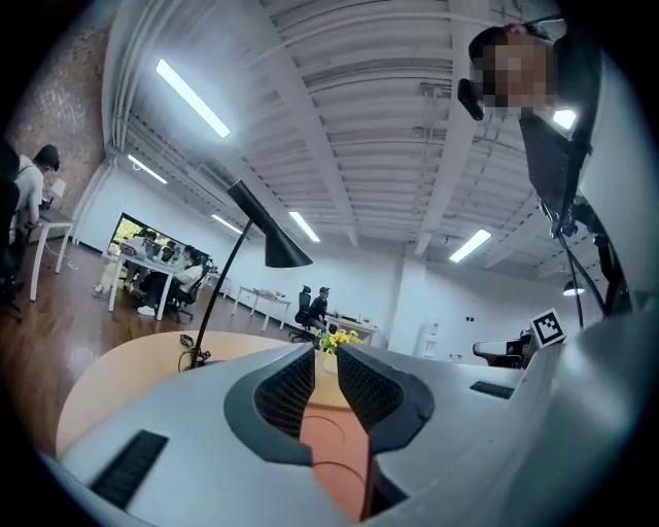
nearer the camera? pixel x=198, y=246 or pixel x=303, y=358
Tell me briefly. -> Pixel x=303, y=358 is closer to the camera.
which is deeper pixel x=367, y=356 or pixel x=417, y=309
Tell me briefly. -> It's pixel x=417, y=309.
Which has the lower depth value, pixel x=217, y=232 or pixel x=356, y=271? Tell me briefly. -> Pixel x=356, y=271, it seems.
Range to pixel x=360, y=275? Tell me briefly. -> Somewhere near 375 cm.
